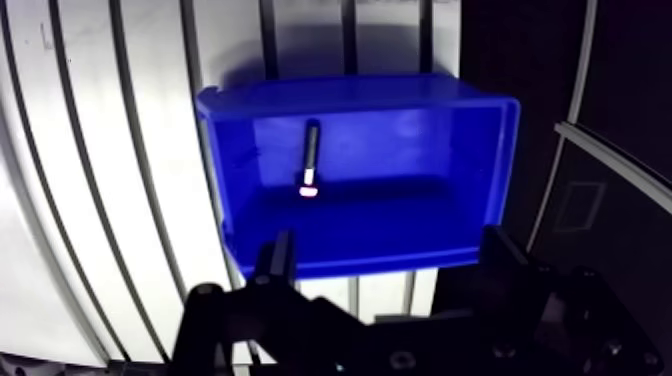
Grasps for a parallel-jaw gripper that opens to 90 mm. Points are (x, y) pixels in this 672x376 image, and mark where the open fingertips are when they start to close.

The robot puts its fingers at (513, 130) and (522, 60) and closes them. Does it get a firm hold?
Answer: No

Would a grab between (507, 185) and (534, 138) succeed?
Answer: No

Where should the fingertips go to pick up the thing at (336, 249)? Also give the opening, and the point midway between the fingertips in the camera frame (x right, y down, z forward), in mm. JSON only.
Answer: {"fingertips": [[333, 41], [387, 136]], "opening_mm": 61, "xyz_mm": [22, -54, 199]}

